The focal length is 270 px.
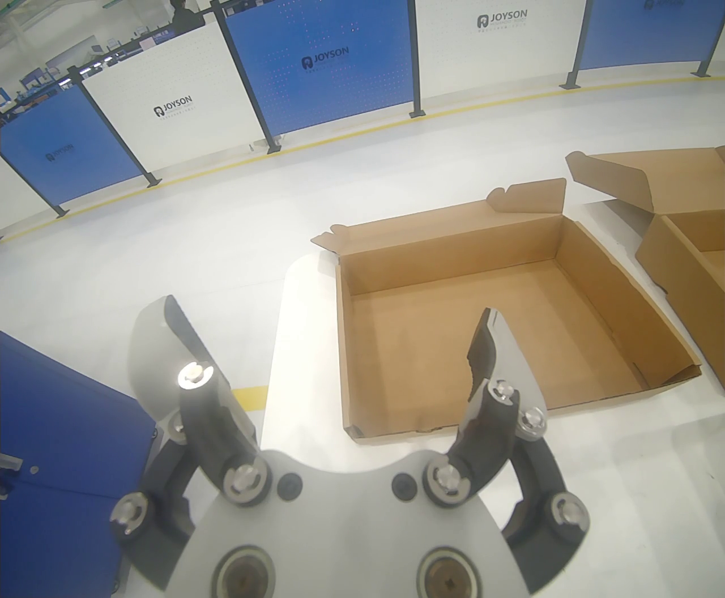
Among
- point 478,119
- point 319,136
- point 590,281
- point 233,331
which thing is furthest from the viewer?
point 319,136

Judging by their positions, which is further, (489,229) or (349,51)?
(349,51)

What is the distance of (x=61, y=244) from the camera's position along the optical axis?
2677 millimetres

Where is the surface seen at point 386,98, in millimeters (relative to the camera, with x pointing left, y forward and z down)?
(-360, 2610, -1984)

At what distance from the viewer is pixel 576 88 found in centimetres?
250.4

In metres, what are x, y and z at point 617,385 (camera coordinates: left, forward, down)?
(-0.280, 0.265, 0.091)

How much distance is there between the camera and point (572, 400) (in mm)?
269

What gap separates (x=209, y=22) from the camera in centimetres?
209.3

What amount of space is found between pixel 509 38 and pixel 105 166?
174.61 inches

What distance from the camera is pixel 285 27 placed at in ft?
6.95

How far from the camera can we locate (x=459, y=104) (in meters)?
2.68

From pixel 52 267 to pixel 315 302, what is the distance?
3394 mm

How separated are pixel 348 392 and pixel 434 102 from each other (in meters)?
3.35

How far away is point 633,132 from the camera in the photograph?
182.4 centimetres

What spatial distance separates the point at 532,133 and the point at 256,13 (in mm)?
2439

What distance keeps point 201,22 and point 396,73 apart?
1743 millimetres

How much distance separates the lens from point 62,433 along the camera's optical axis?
0.76 metres

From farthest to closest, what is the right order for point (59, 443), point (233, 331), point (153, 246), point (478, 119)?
point (478, 119)
point (153, 246)
point (233, 331)
point (59, 443)

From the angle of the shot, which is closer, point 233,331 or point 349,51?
point 233,331

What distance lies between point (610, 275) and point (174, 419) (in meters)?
0.41

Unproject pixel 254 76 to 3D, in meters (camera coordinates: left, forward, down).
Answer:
(0.890, 2.418, -2.074)

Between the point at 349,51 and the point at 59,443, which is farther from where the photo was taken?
the point at 349,51

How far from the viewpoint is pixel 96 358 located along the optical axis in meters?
1.51
